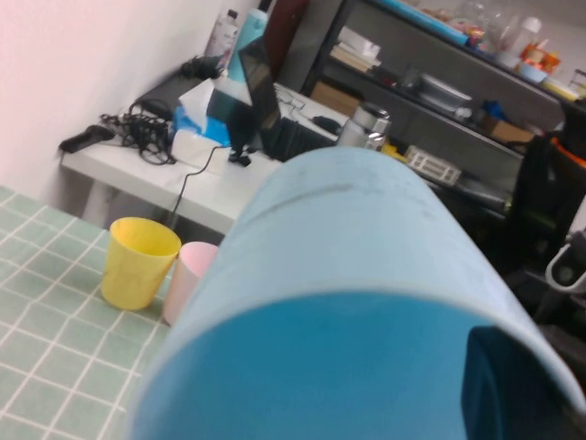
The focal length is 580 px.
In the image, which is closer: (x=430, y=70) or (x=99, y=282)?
(x=99, y=282)

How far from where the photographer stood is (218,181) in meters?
1.10

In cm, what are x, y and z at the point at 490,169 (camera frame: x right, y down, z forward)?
(110.3, -28.3, 323.4)

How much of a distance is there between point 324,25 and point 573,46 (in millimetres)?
1350

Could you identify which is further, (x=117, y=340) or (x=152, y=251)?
(x=152, y=251)

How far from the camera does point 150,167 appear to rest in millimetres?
1025

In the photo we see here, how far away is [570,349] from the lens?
10.1 centimetres

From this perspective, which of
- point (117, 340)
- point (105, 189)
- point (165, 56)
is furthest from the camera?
point (165, 56)

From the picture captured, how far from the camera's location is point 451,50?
3.07m

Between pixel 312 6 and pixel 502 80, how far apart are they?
1.09 meters

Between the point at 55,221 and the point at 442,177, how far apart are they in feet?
7.93

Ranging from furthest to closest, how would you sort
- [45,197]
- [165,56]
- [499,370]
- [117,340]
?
[165,56], [45,197], [117,340], [499,370]

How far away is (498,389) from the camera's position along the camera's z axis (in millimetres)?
91

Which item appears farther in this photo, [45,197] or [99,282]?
[45,197]

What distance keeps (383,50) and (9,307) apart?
110.34 inches

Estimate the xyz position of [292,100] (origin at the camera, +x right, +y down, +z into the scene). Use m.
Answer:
(-0.002, -0.445, 2.160)

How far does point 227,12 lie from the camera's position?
1.76 metres

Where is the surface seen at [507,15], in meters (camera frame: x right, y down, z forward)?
(1.133, -1.080, 3.073)

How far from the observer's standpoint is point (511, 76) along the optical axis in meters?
3.00

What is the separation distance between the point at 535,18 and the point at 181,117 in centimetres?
254.1

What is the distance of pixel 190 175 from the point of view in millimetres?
1066

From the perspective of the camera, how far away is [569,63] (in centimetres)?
315.1

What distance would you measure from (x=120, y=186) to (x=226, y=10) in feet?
3.28
